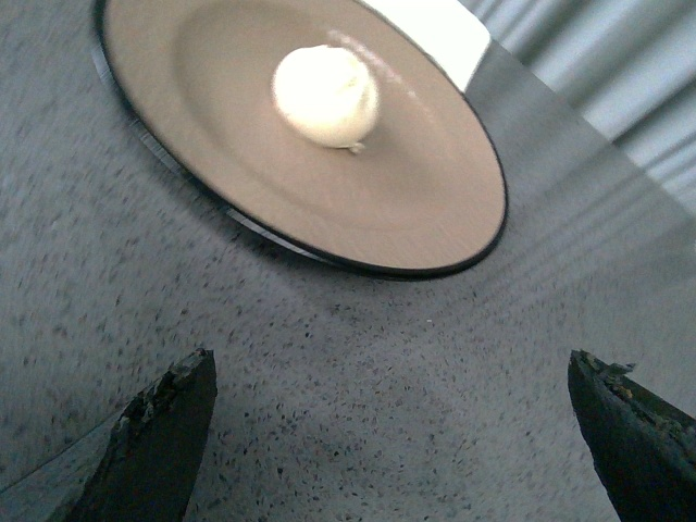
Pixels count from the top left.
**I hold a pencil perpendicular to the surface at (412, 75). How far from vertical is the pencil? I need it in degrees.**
39

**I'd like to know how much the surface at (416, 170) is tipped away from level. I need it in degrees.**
22

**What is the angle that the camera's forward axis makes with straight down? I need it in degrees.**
45

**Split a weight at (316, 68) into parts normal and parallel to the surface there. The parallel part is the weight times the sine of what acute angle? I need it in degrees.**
41

